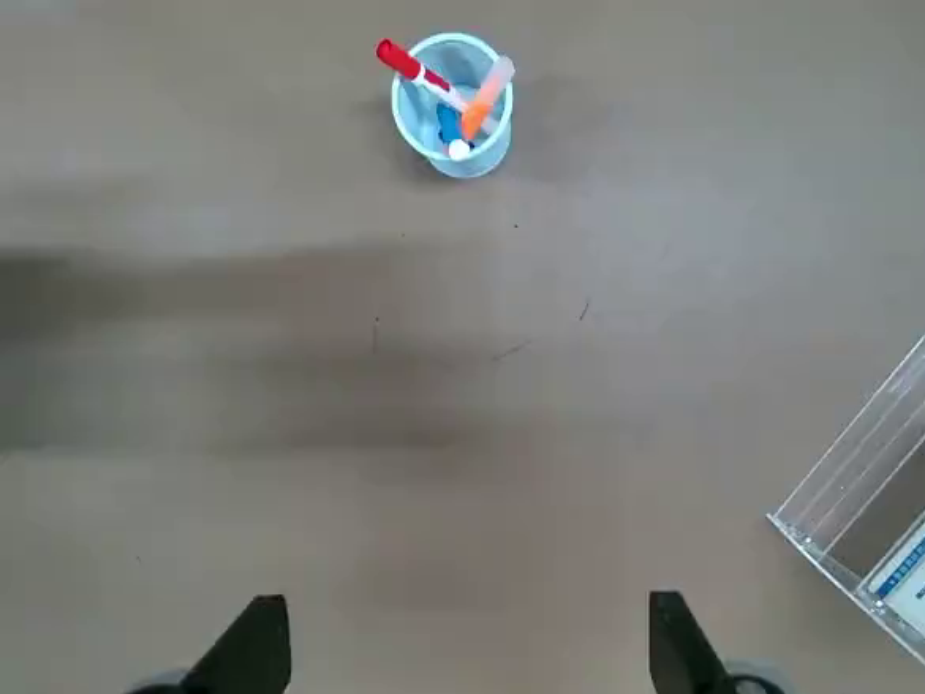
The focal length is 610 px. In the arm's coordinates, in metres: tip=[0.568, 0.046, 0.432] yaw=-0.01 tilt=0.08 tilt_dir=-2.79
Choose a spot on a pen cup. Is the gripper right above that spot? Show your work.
Pen cup: pixel (453, 103)
Going straight down, the gripper lands at: (534, 375)
Gap right in the image: about -0.060 m
Gap up in the image: about 0.222 m
Image right, in the arm's axes = (cos(yaw), sin(yaw)) = (cos(-0.01), sin(-0.01)) = (1.000, -0.010)
Image up, in the arm's axes = (-sin(yaw), cos(yaw)) = (0.010, 1.000)
Move = gap right * image right + gap up * image up = -0.060 * (1.000, -0.010) + 0.222 * (0.010, 1.000) = (-0.058, 0.223) m
New position = tip + move = (0.568, 0.046) + (-0.058, 0.223) = (0.510, 0.269) m
Length of the move = sqrt((-0.058)^2 + 0.223^2) = 0.230 m
Lined up (within 0.02 m)? 0.230 >= 0.02, so no
